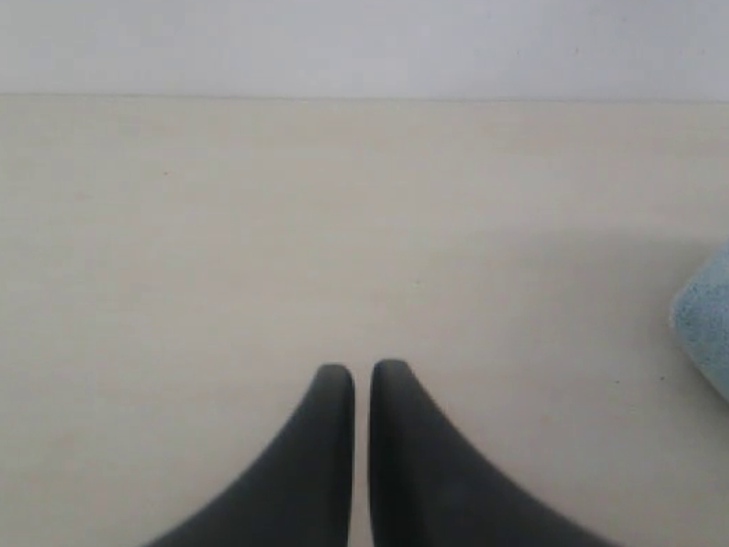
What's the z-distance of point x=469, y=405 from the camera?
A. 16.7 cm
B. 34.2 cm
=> B
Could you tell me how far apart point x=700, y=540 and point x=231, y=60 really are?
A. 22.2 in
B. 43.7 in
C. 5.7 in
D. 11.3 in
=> A
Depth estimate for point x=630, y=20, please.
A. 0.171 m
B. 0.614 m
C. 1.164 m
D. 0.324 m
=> B
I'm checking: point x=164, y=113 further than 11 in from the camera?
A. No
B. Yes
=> B
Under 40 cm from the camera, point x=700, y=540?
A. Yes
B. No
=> A
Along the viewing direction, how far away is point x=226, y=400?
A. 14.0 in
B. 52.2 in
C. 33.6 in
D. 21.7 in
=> A
